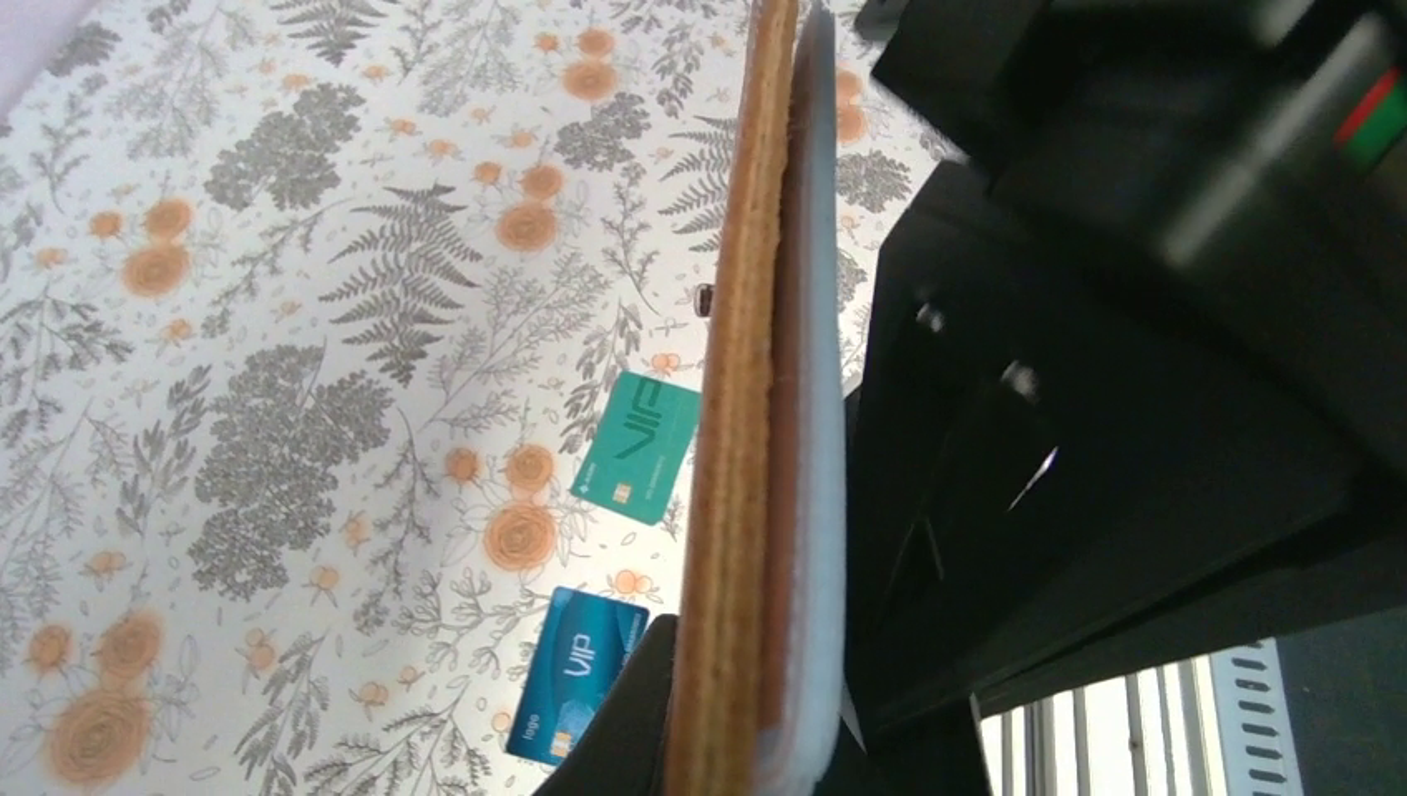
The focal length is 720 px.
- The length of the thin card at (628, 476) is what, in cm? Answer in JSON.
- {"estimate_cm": 8.5}
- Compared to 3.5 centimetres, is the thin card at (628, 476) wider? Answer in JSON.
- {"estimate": true}
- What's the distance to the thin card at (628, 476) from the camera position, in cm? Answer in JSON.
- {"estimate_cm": 42.2}
